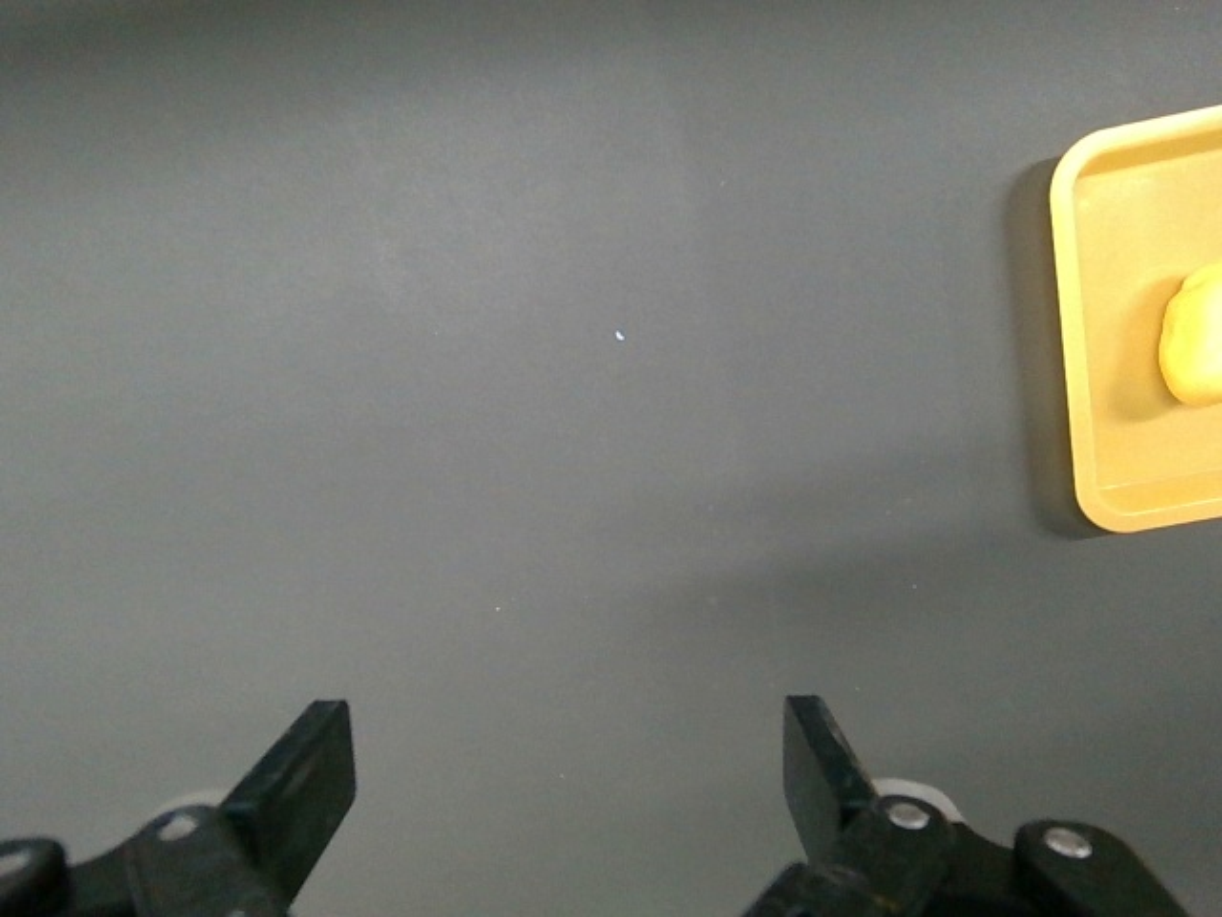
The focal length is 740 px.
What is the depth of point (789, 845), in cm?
58.2
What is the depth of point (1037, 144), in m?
0.489
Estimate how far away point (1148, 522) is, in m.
0.501
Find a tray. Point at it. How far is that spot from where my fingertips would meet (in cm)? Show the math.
Where the fingertips would meet: at (570, 746), depth ≈ 16.4 cm
Tray: at (1135, 186), depth ≈ 48.8 cm
Ahead = object depth - fingertip depth = 48.8 - 16.4 = 32.4 cm
Right of the fingertips ≈ 35.5 cm
Down from the fingertips ≈ -24.9 cm
Total distance = sqrt(ahead^2 + right^2 + down^2) = sqrt(32.4^2 + 35.5^2 + (-24.9)^2) = 54.1 cm
